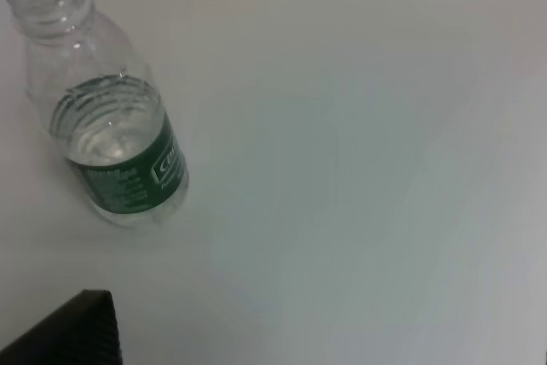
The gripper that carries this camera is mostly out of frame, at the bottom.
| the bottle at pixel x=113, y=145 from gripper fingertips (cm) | 21.6 |
